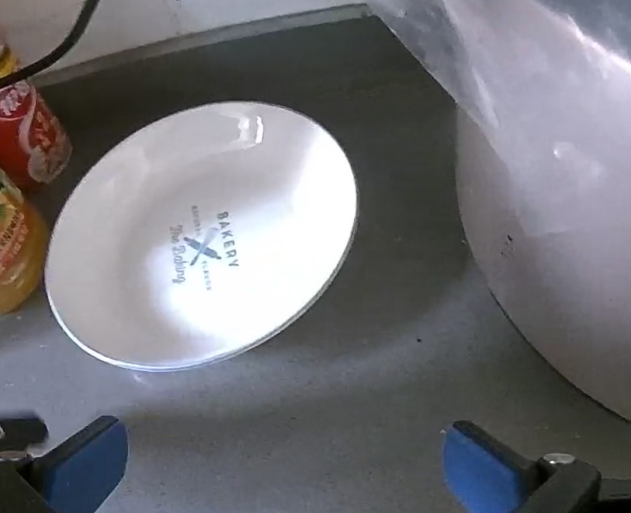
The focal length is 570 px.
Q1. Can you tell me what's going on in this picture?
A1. A shallow white dish with bakery lettering sits on a grey surface between colourful drink containers on the left and a large pale object with clear wrapping on the right, with two blue-padded gripper fingers at the bottom.

Q2. For this image, determine the depth of the spot at pixel column 298, row 188.
A2. 323 millimeters

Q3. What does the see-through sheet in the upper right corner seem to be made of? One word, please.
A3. Plastic

Q4. Depth comparison between the spot at pixel column 571, row 471 and the spot at pixel column 157, row 157: which is farther?
A4. the spot at pixel column 157, row 157

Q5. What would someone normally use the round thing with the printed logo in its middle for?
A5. It is normally used for serving or holding food.

Q6. depth check: the spot at pixel column 78, row 172 vs the white plate at column 202, row 234, which is farther
A6. the spot at pixel column 78, row 172

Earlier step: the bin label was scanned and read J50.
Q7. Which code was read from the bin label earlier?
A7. It was J50.

